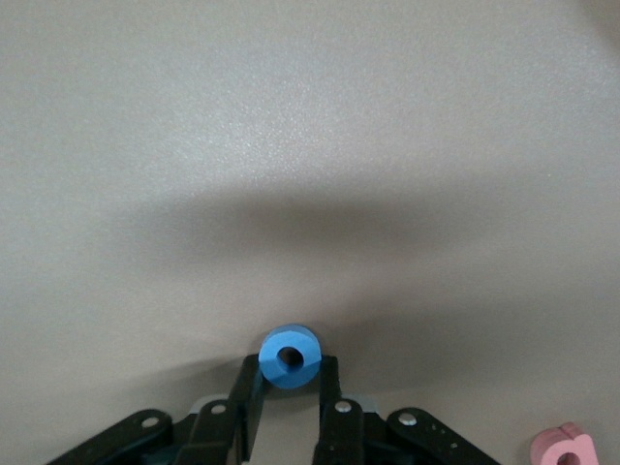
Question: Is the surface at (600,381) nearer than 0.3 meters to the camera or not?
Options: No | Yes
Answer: Yes

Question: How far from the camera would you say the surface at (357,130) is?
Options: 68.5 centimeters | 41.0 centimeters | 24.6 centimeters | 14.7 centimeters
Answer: 14.7 centimeters

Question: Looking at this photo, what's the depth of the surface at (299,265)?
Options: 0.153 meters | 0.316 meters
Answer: 0.153 meters

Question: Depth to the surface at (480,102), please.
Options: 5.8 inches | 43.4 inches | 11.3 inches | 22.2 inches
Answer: 5.8 inches

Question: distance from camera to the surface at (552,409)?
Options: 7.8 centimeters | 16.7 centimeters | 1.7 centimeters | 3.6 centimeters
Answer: 16.7 centimeters

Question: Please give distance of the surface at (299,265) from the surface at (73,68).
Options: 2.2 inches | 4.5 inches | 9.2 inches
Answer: 4.5 inches

